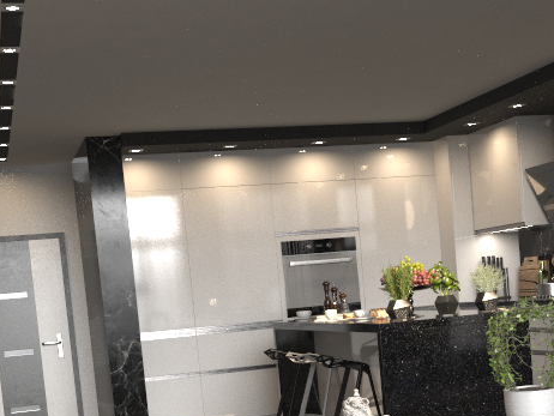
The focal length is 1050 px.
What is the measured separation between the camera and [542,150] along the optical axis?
821 cm

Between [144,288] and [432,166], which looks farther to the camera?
[432,166]

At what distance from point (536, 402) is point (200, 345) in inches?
193

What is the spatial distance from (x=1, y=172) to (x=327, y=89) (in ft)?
11.7

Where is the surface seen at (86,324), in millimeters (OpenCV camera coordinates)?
(-1689, 1036, 9371)

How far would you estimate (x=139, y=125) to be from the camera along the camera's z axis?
25.7 feet

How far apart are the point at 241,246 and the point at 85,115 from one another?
1.96 m

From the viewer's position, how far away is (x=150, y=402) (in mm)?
8381

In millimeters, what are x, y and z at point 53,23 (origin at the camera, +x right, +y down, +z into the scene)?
(-995, -803, 4955)

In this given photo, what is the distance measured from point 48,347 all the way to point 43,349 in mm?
46

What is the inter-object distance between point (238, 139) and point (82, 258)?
6.62ft

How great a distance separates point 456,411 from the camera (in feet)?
18.7

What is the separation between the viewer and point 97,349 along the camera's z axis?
8802 millimetres

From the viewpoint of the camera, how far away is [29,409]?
30.0 ft

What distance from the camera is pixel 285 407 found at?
7.40m

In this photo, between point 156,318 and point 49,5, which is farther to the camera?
point 156,318

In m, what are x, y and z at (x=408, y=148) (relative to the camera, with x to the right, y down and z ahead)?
(1.13, -0.50, 9.18)

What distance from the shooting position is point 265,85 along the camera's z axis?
6756 mm

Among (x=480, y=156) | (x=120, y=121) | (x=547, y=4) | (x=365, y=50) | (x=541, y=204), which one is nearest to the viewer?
(x=547, y=4)

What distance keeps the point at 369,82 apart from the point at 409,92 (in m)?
0.59

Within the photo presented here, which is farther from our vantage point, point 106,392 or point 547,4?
point 106,392

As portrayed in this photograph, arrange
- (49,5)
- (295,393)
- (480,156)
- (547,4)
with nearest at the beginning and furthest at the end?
(49,5) → (547,4) → (295,393) → (480,156)

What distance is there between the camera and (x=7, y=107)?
678 cm
